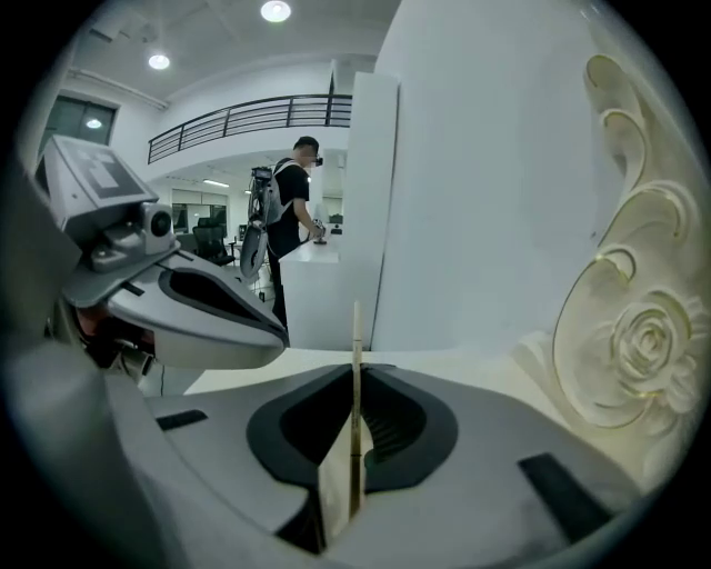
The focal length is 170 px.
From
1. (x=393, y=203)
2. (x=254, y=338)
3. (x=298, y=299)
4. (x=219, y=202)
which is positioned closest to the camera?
(x=254, y=338)

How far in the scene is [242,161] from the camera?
287.7 centimetres

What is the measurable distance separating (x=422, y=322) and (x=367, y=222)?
626 millimetres

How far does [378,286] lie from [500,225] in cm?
82.8

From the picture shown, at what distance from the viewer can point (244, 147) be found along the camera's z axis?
2.457 metres

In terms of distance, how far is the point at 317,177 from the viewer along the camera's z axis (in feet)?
9.003

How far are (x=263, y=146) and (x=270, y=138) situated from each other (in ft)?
0.652

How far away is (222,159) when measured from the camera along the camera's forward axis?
8.418ft

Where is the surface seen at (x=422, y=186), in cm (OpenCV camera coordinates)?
(21.3, -30.0, 46.6)

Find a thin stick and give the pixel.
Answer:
[357, 328]

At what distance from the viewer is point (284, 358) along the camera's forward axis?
24.9 centimetres

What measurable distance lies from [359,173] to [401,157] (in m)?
0.230

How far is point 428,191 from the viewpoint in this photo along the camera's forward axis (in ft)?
1.421

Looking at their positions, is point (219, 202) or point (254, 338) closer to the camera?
point (254, 338)

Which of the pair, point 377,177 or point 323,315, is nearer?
point 377,177

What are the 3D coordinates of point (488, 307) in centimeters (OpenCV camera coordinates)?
(20.8, 4.1, 22.0)

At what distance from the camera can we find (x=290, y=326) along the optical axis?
3.570ft

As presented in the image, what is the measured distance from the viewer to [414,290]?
516mm
